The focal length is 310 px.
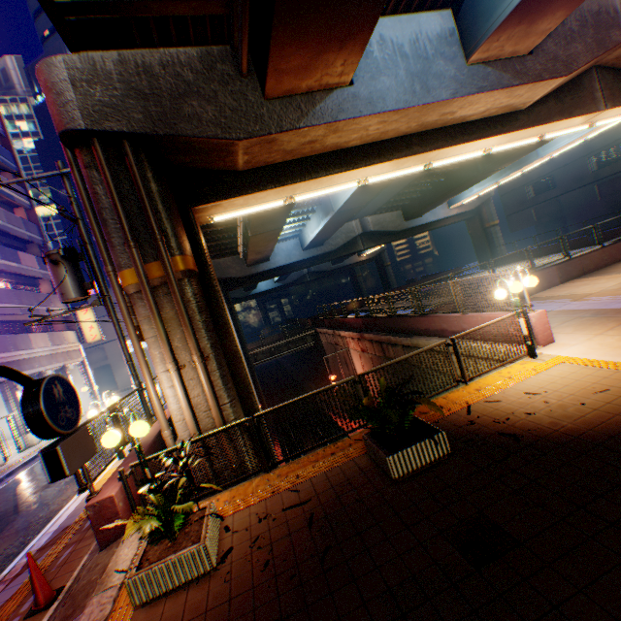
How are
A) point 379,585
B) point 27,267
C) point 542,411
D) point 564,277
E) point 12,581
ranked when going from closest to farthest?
point 379,585
point 542,411
point 12,581
point 564,277
point 27,267

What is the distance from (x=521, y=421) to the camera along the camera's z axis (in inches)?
210

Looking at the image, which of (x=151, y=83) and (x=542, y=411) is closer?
(x=542, y=411)

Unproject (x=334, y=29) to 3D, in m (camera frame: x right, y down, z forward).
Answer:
(0.43, -5.12, 5.66)

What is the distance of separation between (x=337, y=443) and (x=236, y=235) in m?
19.3

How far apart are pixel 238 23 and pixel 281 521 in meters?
9.00

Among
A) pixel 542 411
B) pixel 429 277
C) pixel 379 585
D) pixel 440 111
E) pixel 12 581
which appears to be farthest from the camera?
pixel 429 277

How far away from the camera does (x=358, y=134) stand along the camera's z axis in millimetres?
8109

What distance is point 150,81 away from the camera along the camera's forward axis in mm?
6328

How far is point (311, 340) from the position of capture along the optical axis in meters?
34.3

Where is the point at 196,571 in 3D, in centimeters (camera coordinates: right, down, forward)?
(-152, 349, 415)

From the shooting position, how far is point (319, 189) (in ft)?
30.9

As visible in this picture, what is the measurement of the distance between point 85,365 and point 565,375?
106ft

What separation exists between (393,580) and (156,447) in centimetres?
714

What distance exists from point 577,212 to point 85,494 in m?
48.8

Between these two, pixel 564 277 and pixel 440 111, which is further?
pixel 564 277

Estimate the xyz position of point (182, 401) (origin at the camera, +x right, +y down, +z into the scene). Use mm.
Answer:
(-2684, 1908, 6531)

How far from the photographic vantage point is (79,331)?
26.9 meters

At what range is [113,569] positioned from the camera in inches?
192

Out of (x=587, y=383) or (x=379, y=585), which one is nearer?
(x=379, y=585)

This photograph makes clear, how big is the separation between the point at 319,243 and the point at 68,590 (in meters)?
26.2

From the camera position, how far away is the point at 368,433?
5.71 m

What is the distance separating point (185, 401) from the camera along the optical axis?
21.4 ft
